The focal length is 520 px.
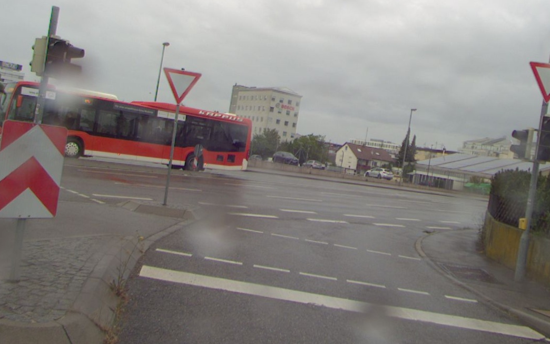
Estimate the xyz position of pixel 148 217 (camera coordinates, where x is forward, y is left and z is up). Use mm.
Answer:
(10440, 2454, -857)

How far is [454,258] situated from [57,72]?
9.08 m

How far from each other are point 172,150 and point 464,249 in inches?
639

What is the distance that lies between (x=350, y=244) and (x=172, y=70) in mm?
5342

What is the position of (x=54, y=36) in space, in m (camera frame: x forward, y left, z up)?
(8.46, 3.50, 2.10)

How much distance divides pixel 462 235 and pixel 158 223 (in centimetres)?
1170

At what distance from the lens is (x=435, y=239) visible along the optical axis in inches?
600

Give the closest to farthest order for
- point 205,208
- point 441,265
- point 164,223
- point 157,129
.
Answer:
point 164,223
point 441,265
point 205,208
point 157,129

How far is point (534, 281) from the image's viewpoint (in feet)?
32.6

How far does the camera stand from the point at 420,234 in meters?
16.7

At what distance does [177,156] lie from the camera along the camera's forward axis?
2632 centimetres

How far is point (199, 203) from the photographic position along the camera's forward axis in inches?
577

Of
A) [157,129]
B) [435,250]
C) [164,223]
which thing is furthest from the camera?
[157,129]

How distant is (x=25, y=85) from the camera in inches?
866

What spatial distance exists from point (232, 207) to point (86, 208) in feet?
17.1

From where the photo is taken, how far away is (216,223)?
37.5 ft

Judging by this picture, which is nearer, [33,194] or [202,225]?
[33,194]

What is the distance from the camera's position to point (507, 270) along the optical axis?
1104cm

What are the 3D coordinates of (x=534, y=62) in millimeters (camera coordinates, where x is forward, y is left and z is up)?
(9510, -4942, 2007)

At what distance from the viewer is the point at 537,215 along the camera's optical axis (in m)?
10.7

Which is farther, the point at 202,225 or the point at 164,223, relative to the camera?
the point at 202,225

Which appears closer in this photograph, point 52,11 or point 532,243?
point 52,11

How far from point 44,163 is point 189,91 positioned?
7.21 meters
